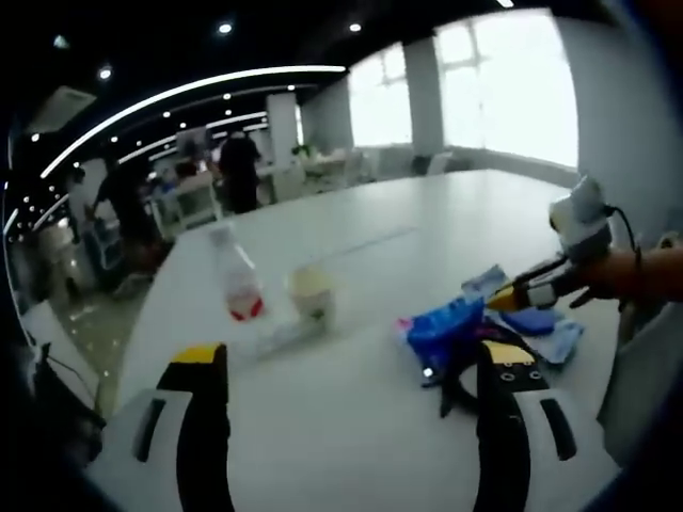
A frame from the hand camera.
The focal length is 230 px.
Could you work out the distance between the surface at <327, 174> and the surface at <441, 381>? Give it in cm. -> ~352.4 cm
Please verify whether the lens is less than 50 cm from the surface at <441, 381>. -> Yes
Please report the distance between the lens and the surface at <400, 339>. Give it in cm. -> ~27.6 cm
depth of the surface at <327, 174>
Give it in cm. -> ~343.1 cm
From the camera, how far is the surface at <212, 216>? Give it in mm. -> ~2028 mm
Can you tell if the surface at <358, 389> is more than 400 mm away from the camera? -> No
